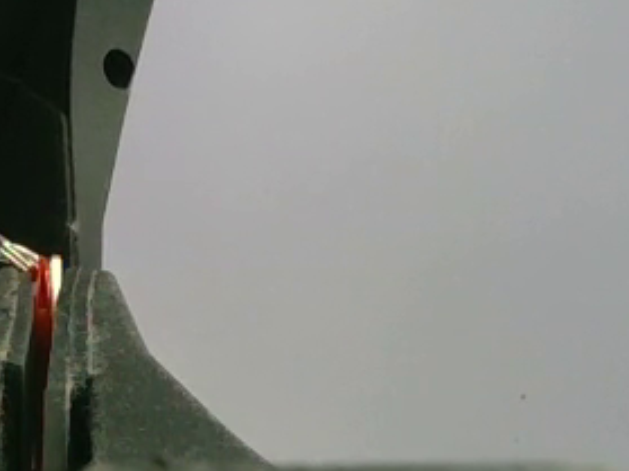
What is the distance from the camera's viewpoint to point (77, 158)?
0.187 meters

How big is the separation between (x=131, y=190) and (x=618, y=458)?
45.7cm

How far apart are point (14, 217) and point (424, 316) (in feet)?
1.997

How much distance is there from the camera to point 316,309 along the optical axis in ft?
2.701

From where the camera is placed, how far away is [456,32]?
0.815 metres

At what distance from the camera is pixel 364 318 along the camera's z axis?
807 mm

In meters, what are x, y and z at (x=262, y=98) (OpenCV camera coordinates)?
(-0.048, -0.122, 0.872)

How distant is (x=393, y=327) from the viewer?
0.798 m

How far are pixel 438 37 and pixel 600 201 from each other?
18.2 cm

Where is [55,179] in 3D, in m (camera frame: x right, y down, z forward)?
(-0.051, -0.011, 0.188)

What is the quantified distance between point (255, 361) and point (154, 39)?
0.327 m

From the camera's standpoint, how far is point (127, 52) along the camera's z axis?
204 millimetres

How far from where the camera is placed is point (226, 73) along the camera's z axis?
89.2 centimetres

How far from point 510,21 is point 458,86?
63 millimetres

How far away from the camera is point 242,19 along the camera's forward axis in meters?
0.894

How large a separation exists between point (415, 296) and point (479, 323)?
2.00 inches

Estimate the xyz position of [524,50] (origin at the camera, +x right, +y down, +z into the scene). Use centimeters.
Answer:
(15.6, -14.4, 79.3)

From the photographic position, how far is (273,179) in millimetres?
856
